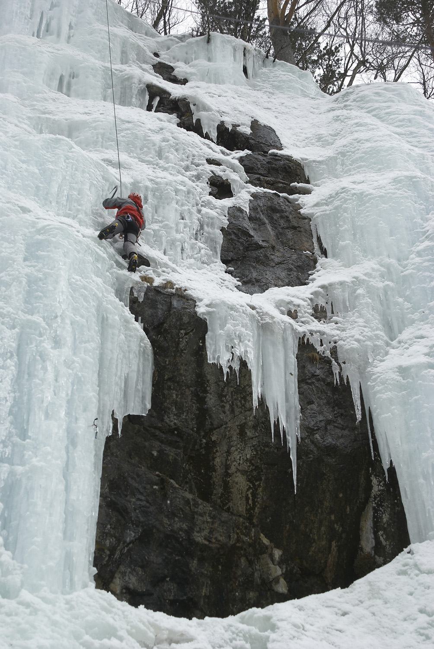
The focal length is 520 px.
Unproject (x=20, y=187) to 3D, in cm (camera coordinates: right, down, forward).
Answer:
(-206, -143, 548)

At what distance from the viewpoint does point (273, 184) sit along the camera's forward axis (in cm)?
823

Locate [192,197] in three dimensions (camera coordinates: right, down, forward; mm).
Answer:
(-342, -1740, 7176)

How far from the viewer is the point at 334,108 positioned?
9852 millimetres

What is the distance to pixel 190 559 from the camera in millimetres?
4723

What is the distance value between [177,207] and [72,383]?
333 cm

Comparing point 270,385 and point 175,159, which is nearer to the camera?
point 270,385

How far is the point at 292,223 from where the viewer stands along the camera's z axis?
7.72 m

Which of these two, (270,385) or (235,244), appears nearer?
(270,385)

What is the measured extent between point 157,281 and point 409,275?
3062 millimetres

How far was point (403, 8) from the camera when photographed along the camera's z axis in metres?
11.8

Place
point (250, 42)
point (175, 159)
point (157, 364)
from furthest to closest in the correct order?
point (250, 42) → point (175, 159) → point (157, 364)

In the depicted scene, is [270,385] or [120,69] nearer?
[270,385]

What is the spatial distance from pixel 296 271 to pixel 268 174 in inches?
81.6

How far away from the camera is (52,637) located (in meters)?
3.26

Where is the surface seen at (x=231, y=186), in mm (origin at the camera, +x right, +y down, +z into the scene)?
(224, -2067, 7832)

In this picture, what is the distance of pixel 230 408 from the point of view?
5.43 meters

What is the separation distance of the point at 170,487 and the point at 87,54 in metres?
7.05

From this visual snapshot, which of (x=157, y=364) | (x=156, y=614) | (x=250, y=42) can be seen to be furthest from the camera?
(x=250, y=42)

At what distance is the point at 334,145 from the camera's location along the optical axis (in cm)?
873

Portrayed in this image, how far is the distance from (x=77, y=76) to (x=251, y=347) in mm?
5423

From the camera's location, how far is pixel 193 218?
22.9ft

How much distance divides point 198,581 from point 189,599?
0.17 m
